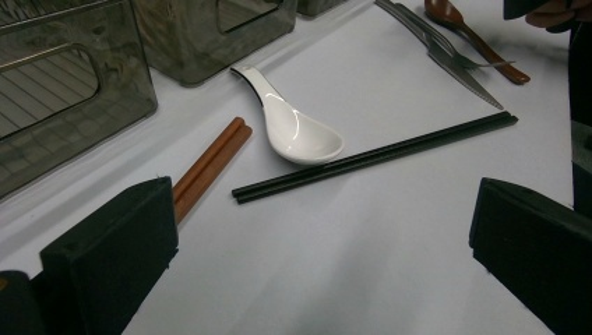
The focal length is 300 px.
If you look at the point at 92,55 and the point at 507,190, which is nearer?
the point at 507,190

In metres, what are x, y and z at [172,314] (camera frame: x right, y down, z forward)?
(-0.054, 0.064, 0.130)

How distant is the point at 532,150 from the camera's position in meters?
0.234

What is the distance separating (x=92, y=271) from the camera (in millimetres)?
55

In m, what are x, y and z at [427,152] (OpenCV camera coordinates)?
(0.095, -0.011, 0.218)

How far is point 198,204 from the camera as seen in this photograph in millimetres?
168

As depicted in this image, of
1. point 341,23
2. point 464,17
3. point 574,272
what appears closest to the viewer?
point 574,272

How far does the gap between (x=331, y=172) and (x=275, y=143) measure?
3.9 cm

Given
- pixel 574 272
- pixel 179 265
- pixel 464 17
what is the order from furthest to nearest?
pixel 464 17 > pixel 179 265 > pixel 574 272

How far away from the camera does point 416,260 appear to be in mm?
161

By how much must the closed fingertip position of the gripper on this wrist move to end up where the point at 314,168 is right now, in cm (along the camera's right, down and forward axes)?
(0.2, -0.7, 7.6)

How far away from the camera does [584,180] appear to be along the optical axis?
23.0cm

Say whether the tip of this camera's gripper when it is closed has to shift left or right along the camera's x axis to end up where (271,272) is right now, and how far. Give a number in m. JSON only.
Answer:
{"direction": "left", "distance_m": 0.022}

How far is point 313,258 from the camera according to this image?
15.5 cm

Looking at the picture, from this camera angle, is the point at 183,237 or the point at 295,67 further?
the point at 295,67

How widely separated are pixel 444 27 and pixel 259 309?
1.254ft

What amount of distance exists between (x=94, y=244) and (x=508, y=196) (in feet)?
0.298

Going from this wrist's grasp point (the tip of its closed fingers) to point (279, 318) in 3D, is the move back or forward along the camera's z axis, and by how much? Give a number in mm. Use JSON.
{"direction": "forward", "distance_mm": 21}

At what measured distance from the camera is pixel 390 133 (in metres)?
0.227

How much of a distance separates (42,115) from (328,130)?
0.184 metres

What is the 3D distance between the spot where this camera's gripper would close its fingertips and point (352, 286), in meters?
0.064

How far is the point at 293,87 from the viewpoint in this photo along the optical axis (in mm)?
250

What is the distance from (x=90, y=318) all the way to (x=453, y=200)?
0.194 meters

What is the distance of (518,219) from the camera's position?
0.230 feet

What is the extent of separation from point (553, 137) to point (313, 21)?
0.835 feet

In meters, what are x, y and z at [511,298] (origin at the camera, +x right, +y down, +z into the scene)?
(0.110, 0.067, 0.153)

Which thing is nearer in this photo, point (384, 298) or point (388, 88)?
point (384, 298)
